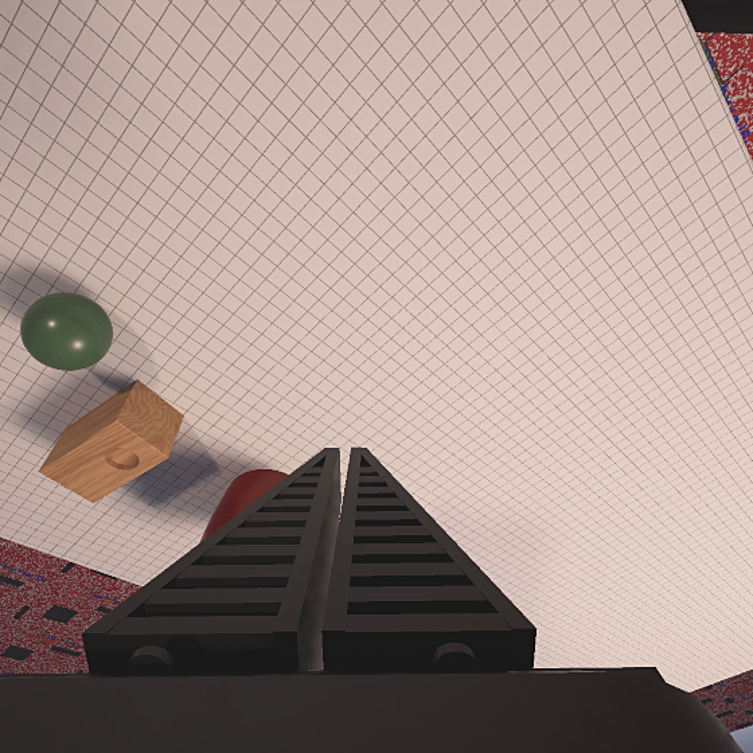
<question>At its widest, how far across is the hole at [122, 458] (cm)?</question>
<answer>~1.8 centimeters</answer>
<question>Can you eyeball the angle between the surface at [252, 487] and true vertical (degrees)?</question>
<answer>~14°</answer>
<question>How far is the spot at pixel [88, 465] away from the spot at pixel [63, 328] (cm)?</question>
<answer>~9.2 centimeters</answer>
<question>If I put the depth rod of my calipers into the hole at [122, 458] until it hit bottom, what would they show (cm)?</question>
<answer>~0.4 centimeters</answer>
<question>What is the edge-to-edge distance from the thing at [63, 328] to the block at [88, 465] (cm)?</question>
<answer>~2.8 centimeters</answer>
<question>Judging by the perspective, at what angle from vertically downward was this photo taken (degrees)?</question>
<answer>~37°</answer>
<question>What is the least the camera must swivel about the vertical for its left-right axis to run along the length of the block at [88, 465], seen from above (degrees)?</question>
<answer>~33°</answer>
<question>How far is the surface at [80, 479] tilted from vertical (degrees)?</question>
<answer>~90°</answer>
